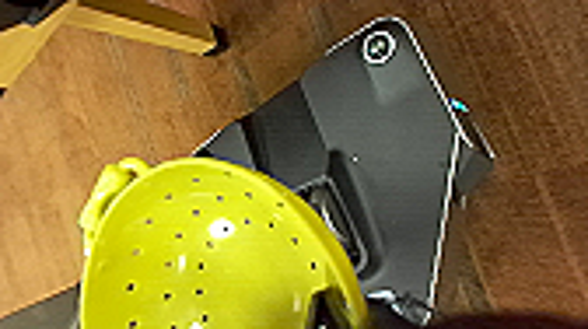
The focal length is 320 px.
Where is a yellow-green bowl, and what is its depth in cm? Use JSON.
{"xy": [211, 253], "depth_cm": 15.7}
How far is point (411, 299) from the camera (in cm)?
52.4
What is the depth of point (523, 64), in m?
0.673
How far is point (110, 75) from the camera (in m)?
1.473
